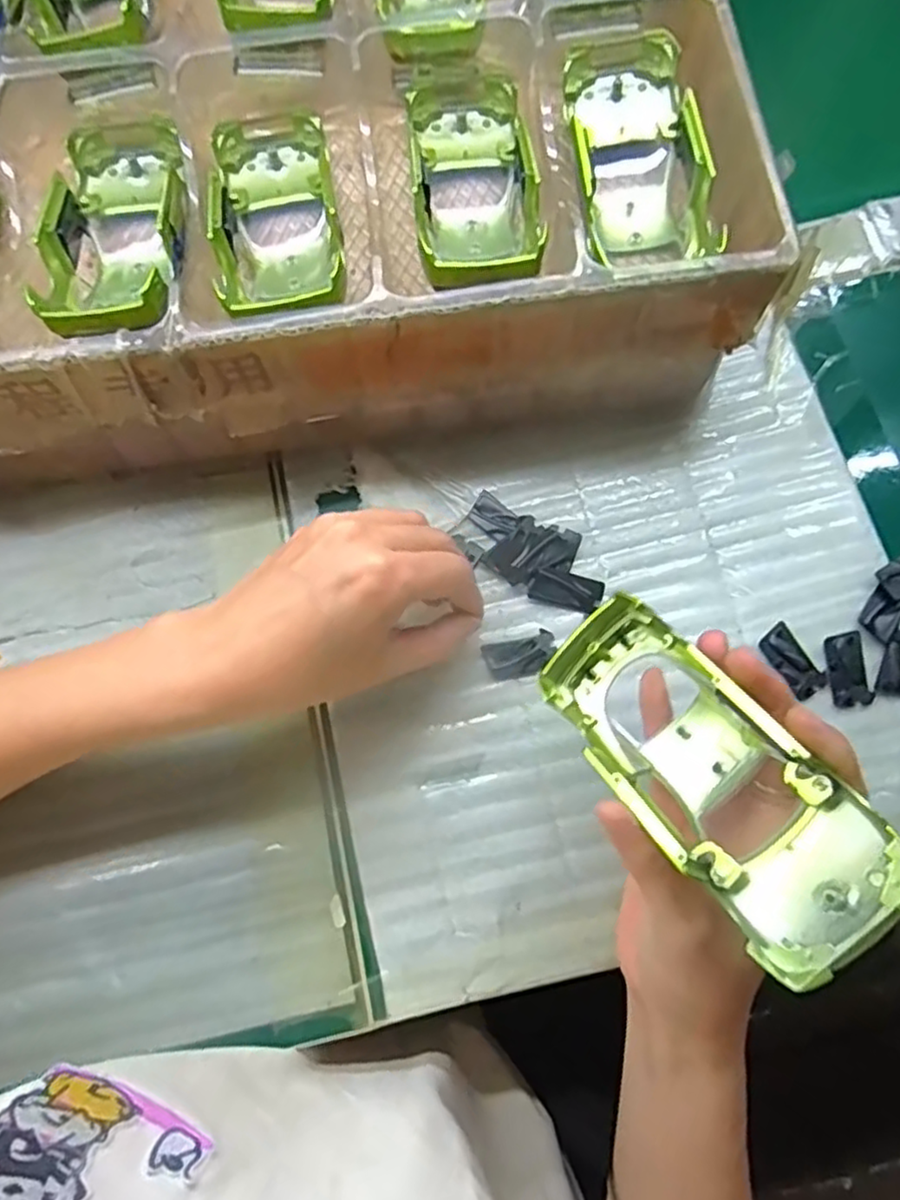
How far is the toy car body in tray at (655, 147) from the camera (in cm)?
30.7
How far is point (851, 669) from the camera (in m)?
0.31
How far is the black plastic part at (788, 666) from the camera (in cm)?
31.4
